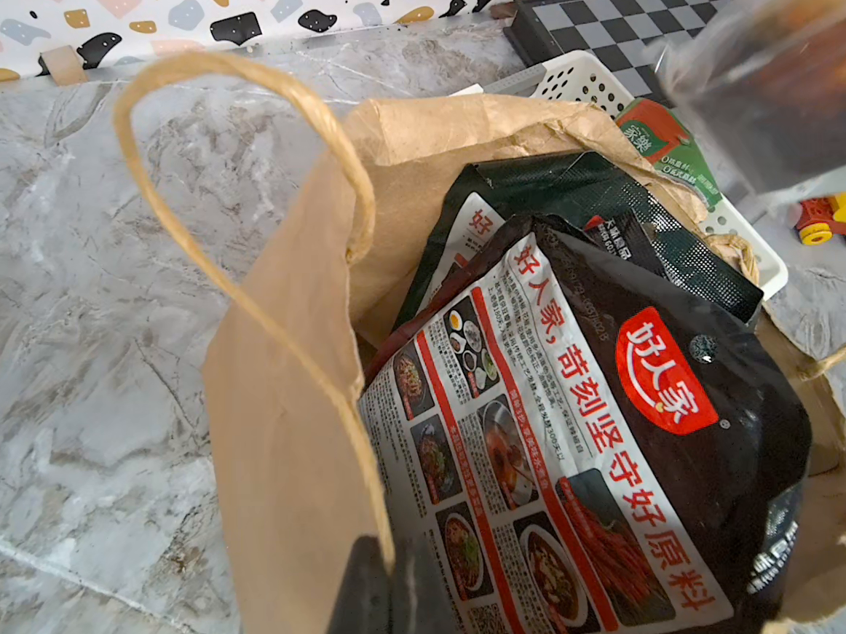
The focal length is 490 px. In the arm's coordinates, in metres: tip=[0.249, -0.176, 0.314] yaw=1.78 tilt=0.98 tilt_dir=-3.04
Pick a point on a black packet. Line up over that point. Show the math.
Black packet: at (571, 186)
Where the gripper would land: (328, 570)
Error right in the image ≈ 0.097 m
Error up in the image ≈ 0.151 m
Image right, in the arm's axes = (cos(yaw), sin(yaw)) = (cos(1.78), sin(1.78)) = (-0.208, 0.978)
Image up, in the arm's axes = (-sin(yaw), cos(yaw)) = (-0.978, -0.208)
Move = error right * image right + error up * image up = 0.097 * (-0.208, 0.978) + 0.151 * (-0.978, -0.208) = (-0.168, 0.063) m
New position = tip + move = (0.249, -0.176) + (-0.168, 0.063) = (0.081, -0.113) m
Length of the move = sqrt((-0.168)^2 + 0.063^2) = 0.179 m
Lined up before moving (within 0.02 m)? 0.179 >= 0.02, so no
